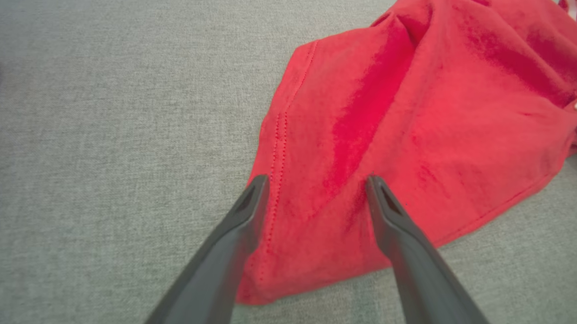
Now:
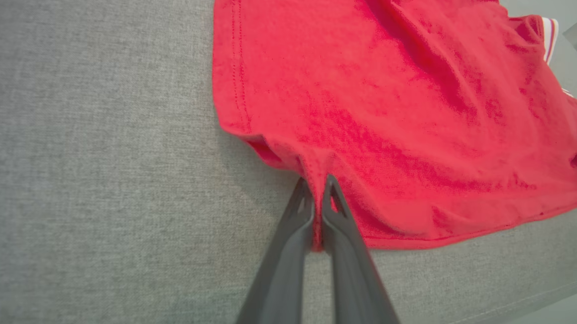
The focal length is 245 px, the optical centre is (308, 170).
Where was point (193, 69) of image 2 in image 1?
[240, 116]
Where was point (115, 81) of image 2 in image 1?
[171, 139]
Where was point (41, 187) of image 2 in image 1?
[107, 251]
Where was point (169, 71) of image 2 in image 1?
[218, 122]
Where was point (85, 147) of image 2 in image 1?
[148, 205]
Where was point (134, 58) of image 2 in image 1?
[186, 116]
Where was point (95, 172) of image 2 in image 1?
[159, 229]
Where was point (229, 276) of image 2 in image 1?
out of view
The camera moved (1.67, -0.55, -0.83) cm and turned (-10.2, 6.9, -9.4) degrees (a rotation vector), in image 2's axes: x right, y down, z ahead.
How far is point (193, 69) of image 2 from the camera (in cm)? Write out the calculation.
In image 1: (240, 116)
Lens distortion: small
Without the rotation = (240, 116) rotated by (10.2, -6.9, 9.4) degrees = (216, 50)
Parallax in x = 216 - 193 = 23 px
Pixels from centre = 216 - 308 = -92 px
Depth = (focal length * move right - pixels from centre * move ahead) / parallax = (245 * 1.67 - (-92) * (-0.83)) / 23 = (409.15 - 76.36) / 23 = 332.79 / 23 = 14.5 cm
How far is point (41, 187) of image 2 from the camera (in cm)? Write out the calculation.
In image 1: (107, 251)
Lens distortion: too large to triangulate
Depth: about 10.2 cm
